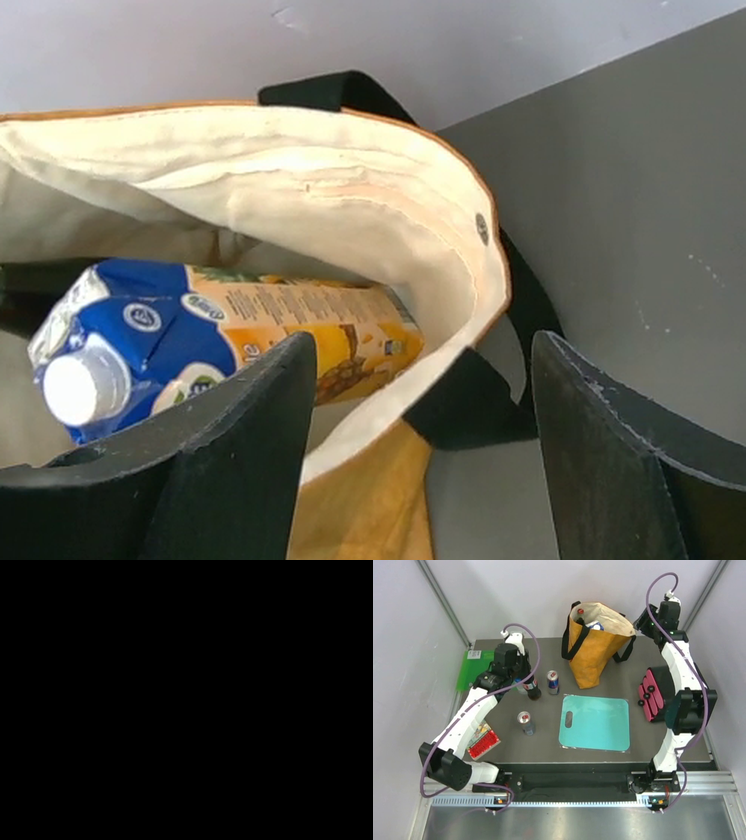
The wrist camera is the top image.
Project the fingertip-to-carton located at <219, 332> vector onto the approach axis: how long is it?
7.3 centimeters.
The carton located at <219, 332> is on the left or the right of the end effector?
That's left.
